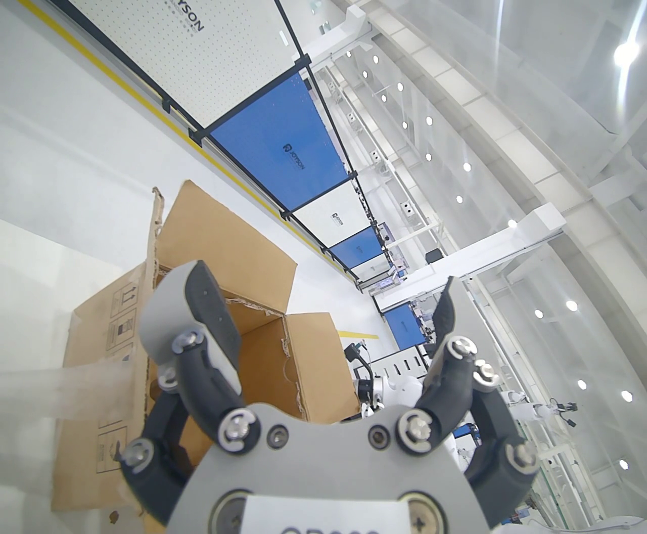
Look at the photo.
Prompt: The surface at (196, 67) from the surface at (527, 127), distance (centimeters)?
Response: 708 centimeters

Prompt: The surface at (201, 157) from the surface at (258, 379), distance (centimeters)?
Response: 218 centimeters

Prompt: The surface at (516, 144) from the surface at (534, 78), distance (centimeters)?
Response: 140 centimeters

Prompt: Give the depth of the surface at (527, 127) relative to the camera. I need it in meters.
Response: 5.41 meters

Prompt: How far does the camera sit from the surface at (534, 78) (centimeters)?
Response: 466 centimeters

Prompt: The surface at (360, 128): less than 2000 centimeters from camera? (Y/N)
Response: Y

